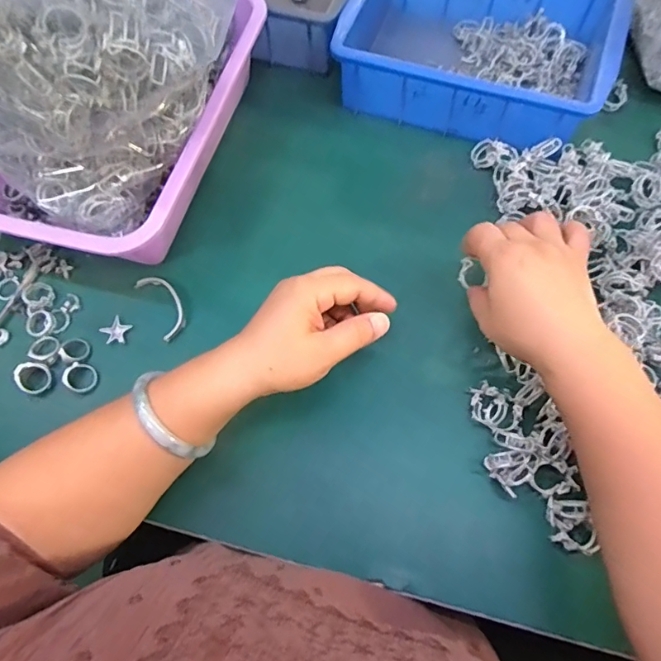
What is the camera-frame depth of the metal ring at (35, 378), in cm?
39.4
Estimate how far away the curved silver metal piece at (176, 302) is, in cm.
41.9
